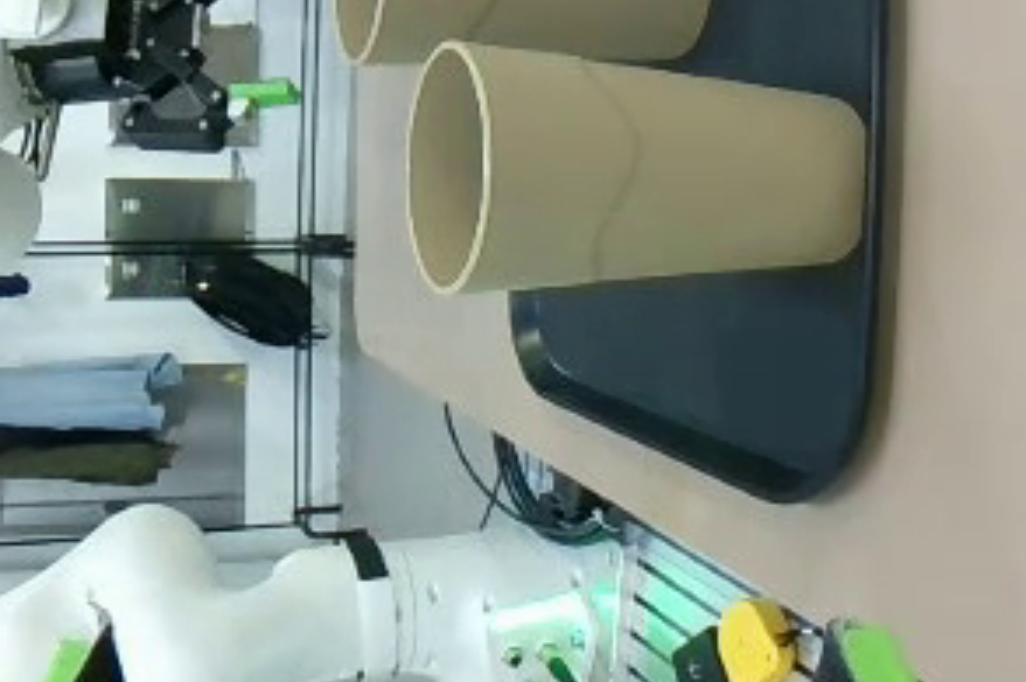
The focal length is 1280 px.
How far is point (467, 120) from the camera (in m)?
0.461
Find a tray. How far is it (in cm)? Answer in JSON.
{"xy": [740, 375], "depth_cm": 54.3}
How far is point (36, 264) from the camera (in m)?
3.927
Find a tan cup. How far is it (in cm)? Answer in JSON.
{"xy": [562, 169], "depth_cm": 39.8}
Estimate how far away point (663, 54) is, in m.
0.575
